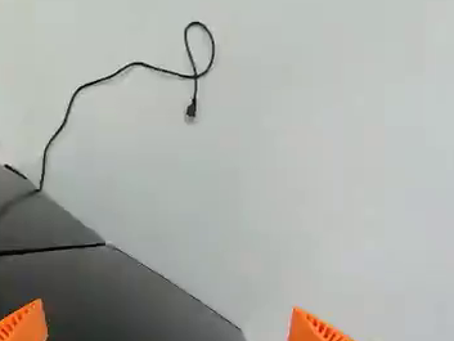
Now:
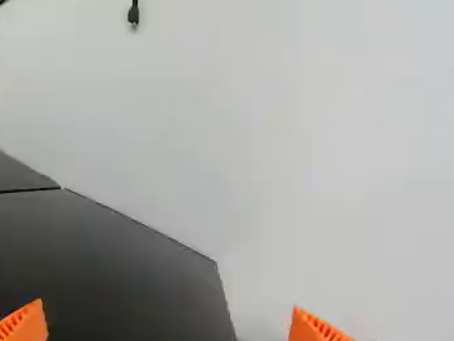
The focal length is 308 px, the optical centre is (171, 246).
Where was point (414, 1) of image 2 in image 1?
[430, 125]
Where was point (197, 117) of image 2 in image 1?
[236, 198]
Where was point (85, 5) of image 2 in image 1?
[152, 99]
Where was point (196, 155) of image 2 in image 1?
[232, 229]
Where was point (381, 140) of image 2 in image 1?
[400, 236]
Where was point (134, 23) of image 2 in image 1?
[191, 117]
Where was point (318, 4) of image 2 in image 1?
[347, 119]
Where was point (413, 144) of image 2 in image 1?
[429, 242]
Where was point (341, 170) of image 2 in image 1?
[363, 258]
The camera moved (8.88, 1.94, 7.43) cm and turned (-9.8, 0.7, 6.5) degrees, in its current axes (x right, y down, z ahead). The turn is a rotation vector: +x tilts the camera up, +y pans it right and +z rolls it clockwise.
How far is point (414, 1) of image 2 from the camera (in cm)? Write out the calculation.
Same point in image 1: (430, 125)
Lens distortion: too large to triangulate
Depth ≈ 70.1 cm
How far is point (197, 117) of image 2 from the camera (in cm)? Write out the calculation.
Same point in image 1: (236, 198)
Lens distortion: small
With the camera's turn undone = (236, 198) rotated by (9.8, -0.7, -6.5) degrees = (226, 135)
Shift in x = 226 − 197 = 29 px
Pixels from centre = 226 − 171 = 55 px
Depth = (focal length × move right − pixels from centre × move ahead) / shift = (308 × 8.88 − 55 × 7.43) / 29 = (2735.04 − 408.65) / 29 = 2326.39 / 29 = 80.2 cm
